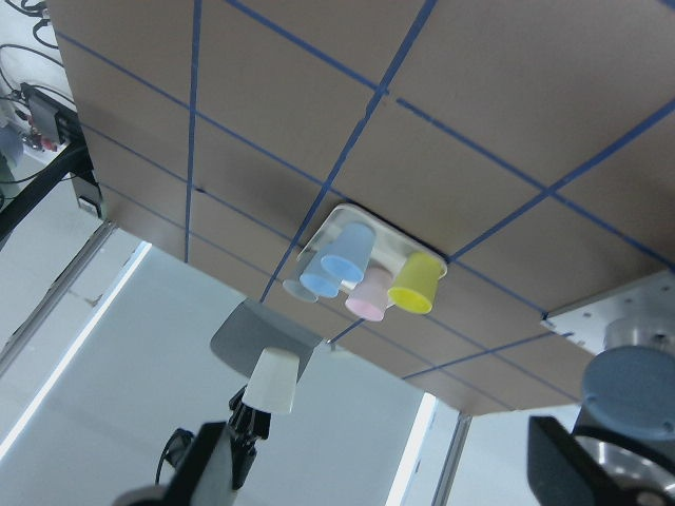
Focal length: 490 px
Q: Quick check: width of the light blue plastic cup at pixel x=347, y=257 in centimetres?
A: About 6.8 cm
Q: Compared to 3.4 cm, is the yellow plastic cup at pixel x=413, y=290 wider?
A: Yes
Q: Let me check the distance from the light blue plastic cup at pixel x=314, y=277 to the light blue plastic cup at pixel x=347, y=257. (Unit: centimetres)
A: About 12.7 cm
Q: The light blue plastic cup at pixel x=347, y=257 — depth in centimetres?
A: About 79.1 cm
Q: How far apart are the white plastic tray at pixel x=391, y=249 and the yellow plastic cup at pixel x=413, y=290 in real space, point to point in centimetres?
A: About 10.8 cm
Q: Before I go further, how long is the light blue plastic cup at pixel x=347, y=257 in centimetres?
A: About 10.1 cm
